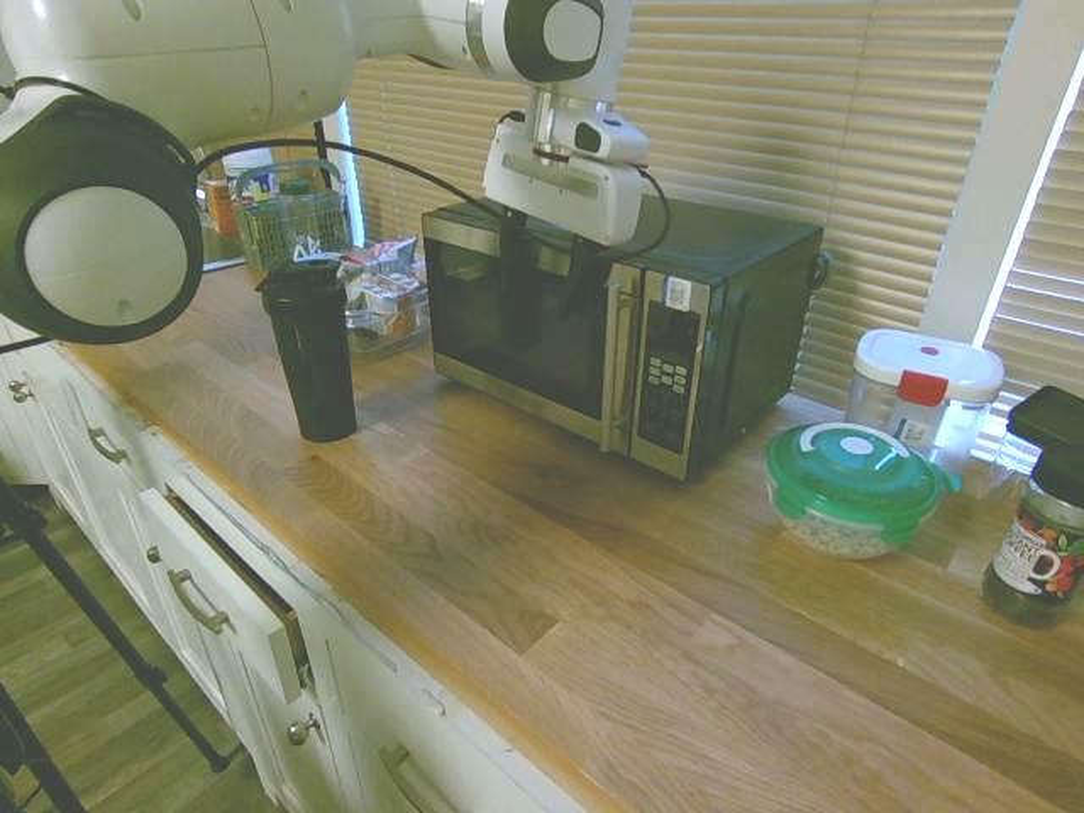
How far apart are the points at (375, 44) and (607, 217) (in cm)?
24.9
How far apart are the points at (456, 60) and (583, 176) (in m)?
0.155
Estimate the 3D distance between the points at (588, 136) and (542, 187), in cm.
8.9
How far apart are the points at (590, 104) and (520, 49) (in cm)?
10.8
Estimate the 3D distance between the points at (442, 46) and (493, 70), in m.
0.057
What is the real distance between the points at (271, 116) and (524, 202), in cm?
33.7
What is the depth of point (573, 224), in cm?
67.0
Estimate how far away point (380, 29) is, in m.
0.552
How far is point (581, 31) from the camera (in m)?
0.552
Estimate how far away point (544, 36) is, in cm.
53.0
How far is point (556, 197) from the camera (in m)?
0.678
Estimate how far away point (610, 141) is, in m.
0.600
